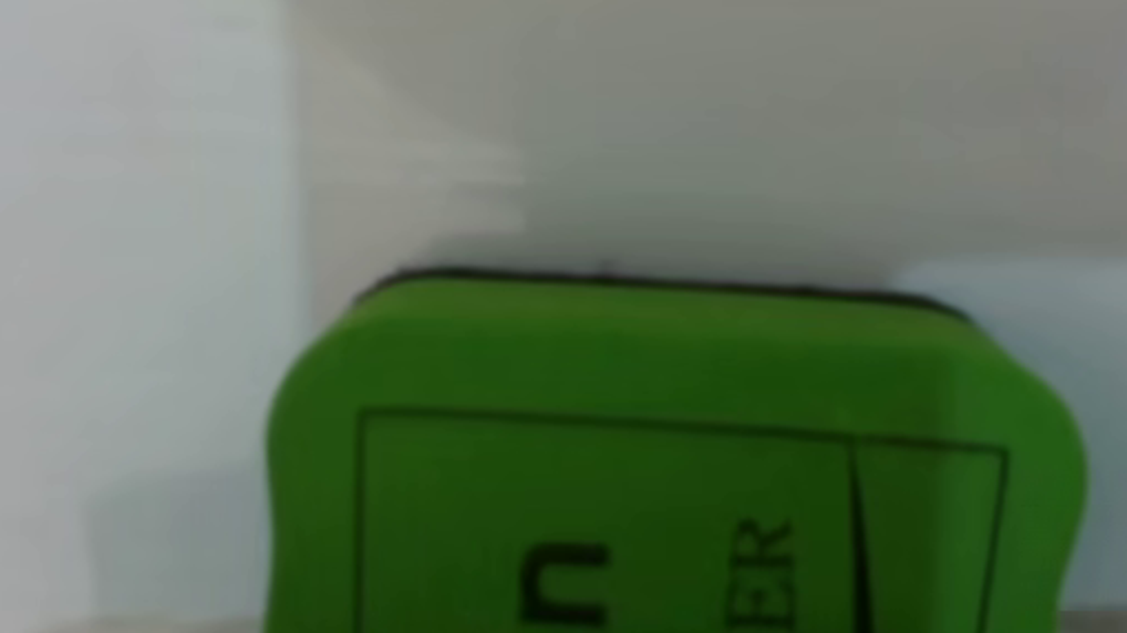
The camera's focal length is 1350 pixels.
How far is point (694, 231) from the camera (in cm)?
10.9
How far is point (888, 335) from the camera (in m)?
0.094
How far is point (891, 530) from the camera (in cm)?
9.6
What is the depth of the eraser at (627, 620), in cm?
9.8
